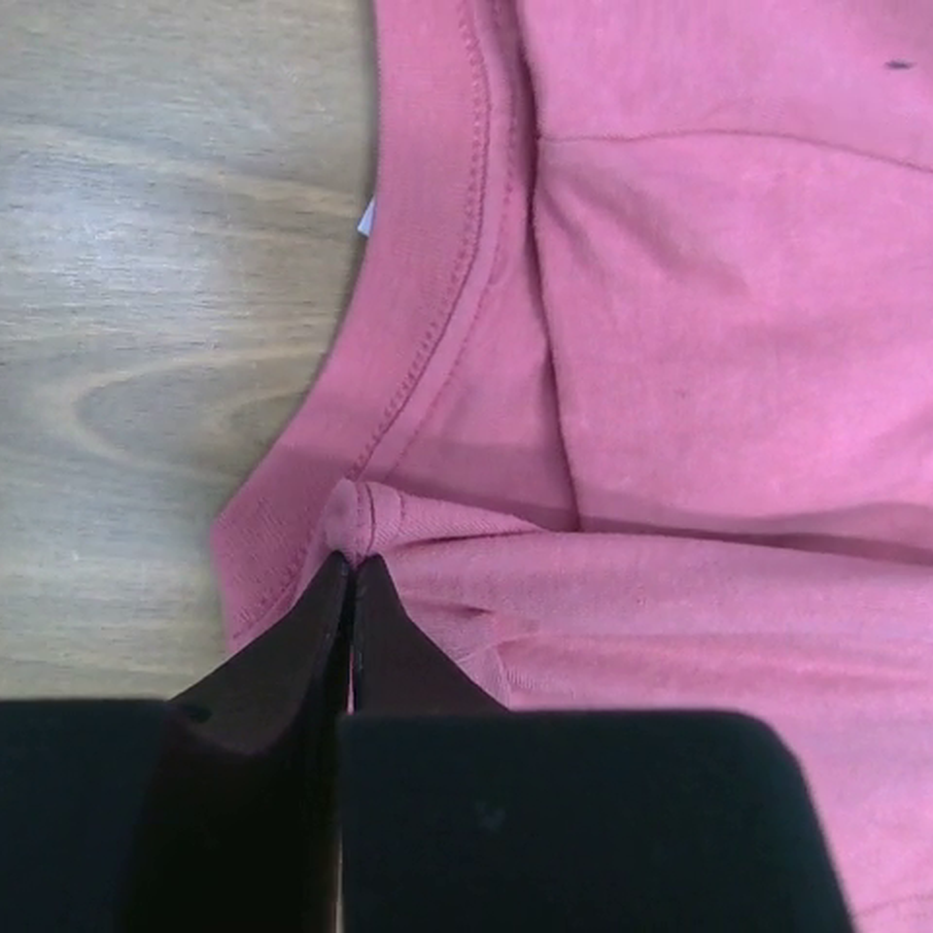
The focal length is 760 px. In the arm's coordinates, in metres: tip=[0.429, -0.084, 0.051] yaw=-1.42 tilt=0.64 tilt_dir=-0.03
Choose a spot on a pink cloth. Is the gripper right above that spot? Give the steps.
Pink cloth: at (656, 407)
Spot straight below the gripper: (347, 545)
Offset right in the picture: about 0.072 m
Offset up in the picture: about 0.028 m
Picture right, in the arm's axes = (cos(yaw), sin(yaw)) = (cos(-1.42), sin(-1.42)) = (0.150, -0.989)
Picture up, in the arm's axes = (-sin(yaw), cos(yaw)) = (0.989, 0.150)
Move = offset right * picture right + offset up * picture up = 0.072 * (0.150, -0.989) + 0.028 * (0.989, 0.150) = (0.038, -0.067) m
Goal = tip + move = (0.429, -0.084) + (0.038, -0.067) = (0.467, -0.151) m
Distance to move = sqrt(0.038^2 + (-0.067)^2) = 0.077 m
Lined up (within 0.02 m)? 0.077 >= 0.02, so no
